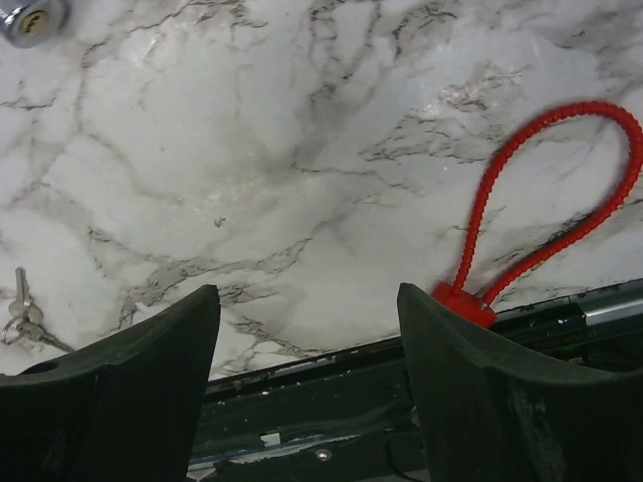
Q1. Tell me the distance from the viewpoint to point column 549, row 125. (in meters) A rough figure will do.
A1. Roughly 0.17 m from the viewpoint.

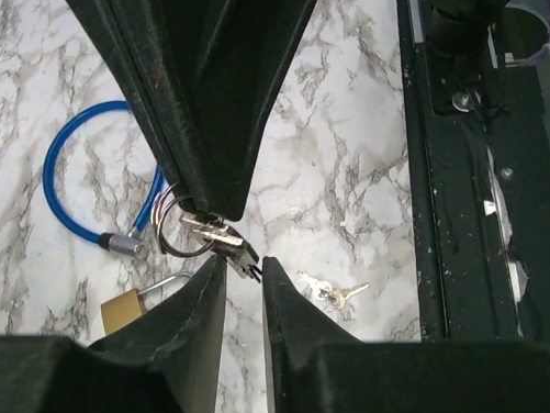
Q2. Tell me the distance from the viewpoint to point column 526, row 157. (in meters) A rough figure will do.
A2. Roughly 0.46 m from the viewpoint.

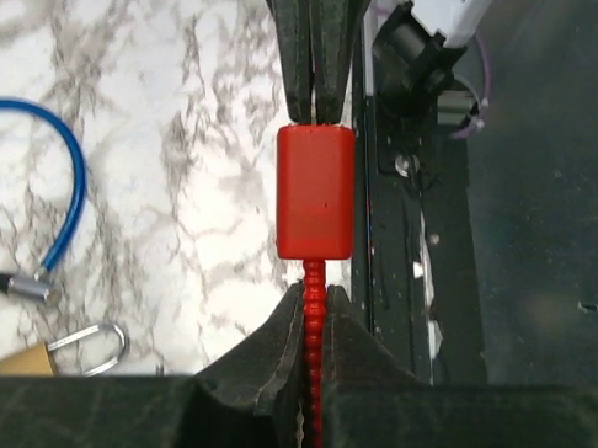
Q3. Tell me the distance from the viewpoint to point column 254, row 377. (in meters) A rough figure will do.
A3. Roughly 0.08 m from the viewpoint.

